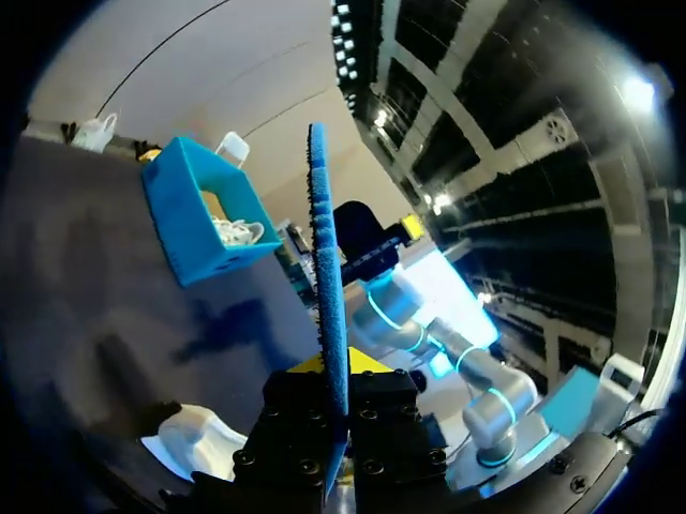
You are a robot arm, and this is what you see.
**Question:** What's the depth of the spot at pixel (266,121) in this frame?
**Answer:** roughly 2.00 m

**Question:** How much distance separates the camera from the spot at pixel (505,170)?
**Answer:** roughly 3.21 m

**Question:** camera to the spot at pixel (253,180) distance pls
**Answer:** roughly 2.46 m

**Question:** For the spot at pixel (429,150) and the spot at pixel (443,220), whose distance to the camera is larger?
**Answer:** the spot at pixel (443,220)

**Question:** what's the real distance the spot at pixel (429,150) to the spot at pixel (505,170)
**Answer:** roughly 2.11 m

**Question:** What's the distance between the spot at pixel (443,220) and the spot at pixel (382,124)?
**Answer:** roughly 3.23 m

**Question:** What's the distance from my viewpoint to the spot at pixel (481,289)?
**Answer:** roughly 5.75 m

